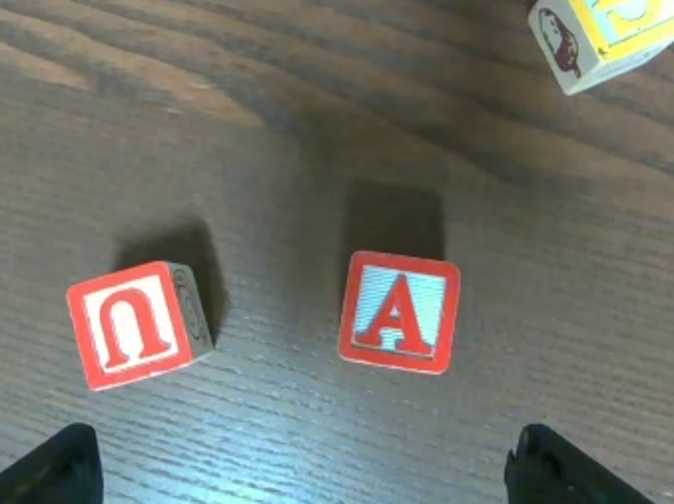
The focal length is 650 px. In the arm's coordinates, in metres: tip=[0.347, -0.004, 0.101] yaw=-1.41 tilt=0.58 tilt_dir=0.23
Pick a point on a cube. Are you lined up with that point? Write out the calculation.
Cube: pixel (142, 333)
Where the gripper would land: (311, 382)
Gap right in the picture ≈ -0.047 m
Gap up in the picture ≈ 0.017 m
Picture right, in the arm's axes = (cos(yaw), sin(yaw)) = (cos(-1.41), sin(-1.41)) = (0.160, -0.987)
Picture up, in the arm's axes = (-sin(yaw), cos(yaw)) = (0.987, 0.160)
Move = gap right × picture right + gap up × picture up = -0.047 × (0.160, -0.987) + 0.017 × (0.987, 0.160) = (0.009, 0.049) m
Goal = tip + move = (0.347, -0.004) + (0.009, 0.049) = (0.356, 0.045) m
Distance to move = √(0.009² + 0.049²) = 0.050 m
Lined up (within 0.02 m)? 0.050 ≥ 0.02, so no
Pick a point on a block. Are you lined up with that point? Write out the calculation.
Block: pixel (611, 12)
Where the gripper would land: (311, 382)
Gap right in the picture ≈ 0.083 m
Gap up in the picture ≈ 0.106 m
Picture right, in the arm's axes = (cos(yaw), sin(yaw)) = (cos(-1.41), sin(-1.41)) = (0.160, -0.987)
Picture up, in the arm's axes = (-sin(yaw), cos(yaw)) = (0.987, 0.160)
Move = gap right × picture right + gap up × picture up = 0.083 × (0.160, -0.987) + 0.106 × (0.987, 0.160) = (0.118, -0.065) m
Goal = tip + move = (0.347, -0.004) + (0.118, -0.065) = (0.465, -0.069) m
Distance to move = √(0.118² + (-0.065)²) = 0.135 m
Lined up (within 0.02 m)? 0.135 ≥ 0.02, so no
